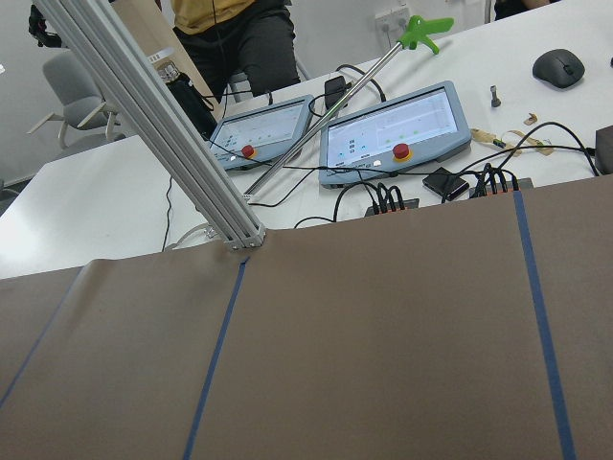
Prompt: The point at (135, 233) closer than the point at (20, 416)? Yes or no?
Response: No.

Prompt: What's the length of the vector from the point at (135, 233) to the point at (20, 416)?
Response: 0.506 m.

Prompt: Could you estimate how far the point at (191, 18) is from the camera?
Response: 1.527 m.

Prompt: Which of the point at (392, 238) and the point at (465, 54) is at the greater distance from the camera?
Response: The point at (465, 54).

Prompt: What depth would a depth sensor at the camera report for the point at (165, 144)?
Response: 0.569 m.

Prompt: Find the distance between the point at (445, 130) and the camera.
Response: 0.828 m.

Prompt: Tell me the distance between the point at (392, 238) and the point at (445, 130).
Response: 0.327 m.

